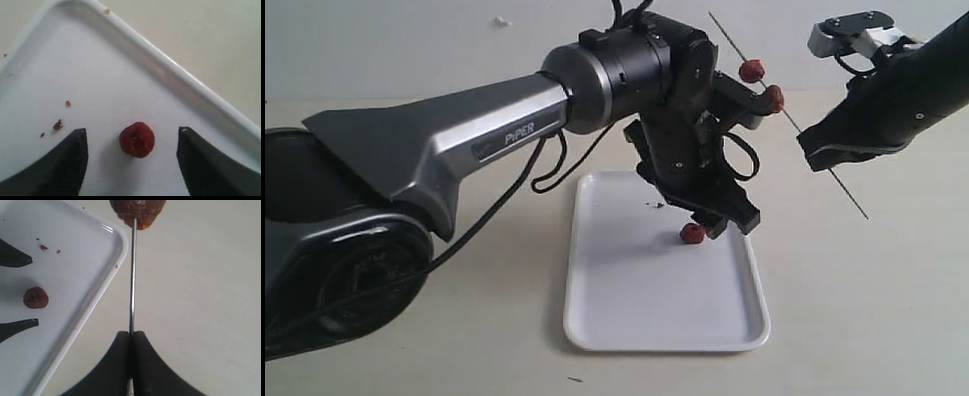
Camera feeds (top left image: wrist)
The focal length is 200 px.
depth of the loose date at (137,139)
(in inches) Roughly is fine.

5 in

